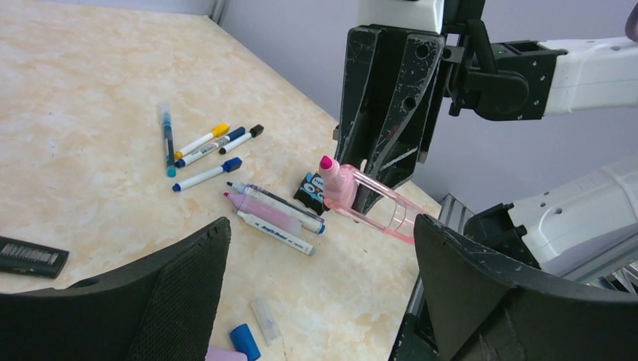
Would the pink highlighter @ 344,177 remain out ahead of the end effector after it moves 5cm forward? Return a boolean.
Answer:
false
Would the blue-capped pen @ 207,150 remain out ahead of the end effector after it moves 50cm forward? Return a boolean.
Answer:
false
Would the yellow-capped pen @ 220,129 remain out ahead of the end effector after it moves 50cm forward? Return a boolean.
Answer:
false
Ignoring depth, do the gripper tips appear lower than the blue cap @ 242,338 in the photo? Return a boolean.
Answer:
False.
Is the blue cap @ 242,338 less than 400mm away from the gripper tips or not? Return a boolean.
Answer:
true
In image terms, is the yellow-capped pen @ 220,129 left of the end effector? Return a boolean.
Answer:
true
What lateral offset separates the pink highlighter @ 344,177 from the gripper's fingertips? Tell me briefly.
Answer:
To line the gripper up with the pink highlighter @ 344,177, it needs to move 1cm right.
